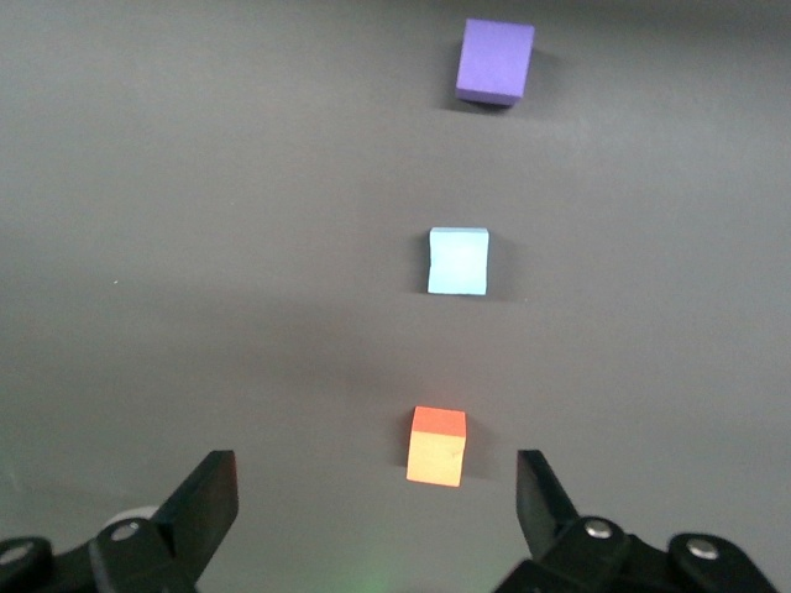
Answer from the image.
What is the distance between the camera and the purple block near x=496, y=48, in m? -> Somewhere near 0.444 m.
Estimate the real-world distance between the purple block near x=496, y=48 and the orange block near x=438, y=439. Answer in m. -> Around 0.405 m, point to point.
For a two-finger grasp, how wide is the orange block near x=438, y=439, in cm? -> My estimate is 6.0 cm.
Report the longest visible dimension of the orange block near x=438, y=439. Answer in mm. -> Somewhere around 85 mm.
